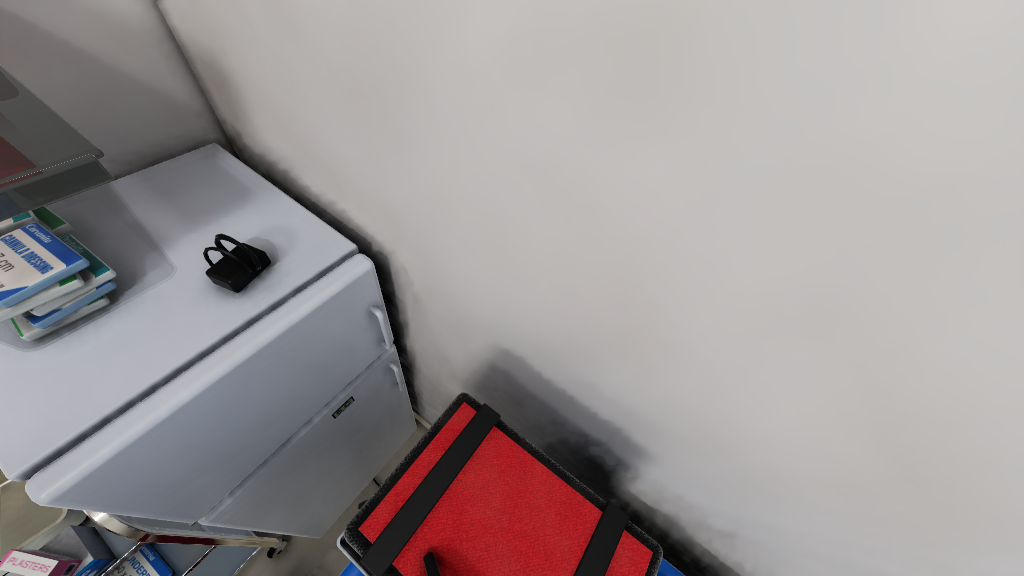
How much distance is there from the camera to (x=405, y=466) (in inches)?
16.41

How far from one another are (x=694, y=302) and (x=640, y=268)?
6.0 cm

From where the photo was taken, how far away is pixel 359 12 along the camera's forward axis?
1.225 ft

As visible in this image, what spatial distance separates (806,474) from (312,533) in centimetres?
136.3

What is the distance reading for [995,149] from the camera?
184 mm

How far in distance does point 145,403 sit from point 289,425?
27.9 centimetres

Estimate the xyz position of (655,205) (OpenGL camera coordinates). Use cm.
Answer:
(12.4, 7.1, -31.2)

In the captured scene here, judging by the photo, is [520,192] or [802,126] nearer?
[802,126]

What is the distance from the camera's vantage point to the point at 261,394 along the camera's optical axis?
598mm

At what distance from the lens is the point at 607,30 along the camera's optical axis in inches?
9.94

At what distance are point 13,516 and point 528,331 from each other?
43.19 inches

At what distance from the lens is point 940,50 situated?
17.5cm

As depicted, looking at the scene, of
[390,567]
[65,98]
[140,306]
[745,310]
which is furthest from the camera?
[65,98]

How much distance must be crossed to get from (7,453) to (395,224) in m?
0.524

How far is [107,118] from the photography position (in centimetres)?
65.2

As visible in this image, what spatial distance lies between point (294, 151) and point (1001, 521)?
999 millimetres

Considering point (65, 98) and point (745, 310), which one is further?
point (65, 98)

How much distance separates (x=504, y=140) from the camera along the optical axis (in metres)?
0.365

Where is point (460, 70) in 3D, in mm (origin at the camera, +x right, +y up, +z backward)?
(-49, 207, -344)

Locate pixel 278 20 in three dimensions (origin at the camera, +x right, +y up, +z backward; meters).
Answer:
(-0.296, 0.340, -0.459)

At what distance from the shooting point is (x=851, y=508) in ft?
1.305

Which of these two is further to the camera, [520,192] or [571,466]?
[571,466]

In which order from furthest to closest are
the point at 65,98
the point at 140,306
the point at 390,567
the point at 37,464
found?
the point at 65,98 → the point at 140,306 → the point at 37,464 → the point at 390,567
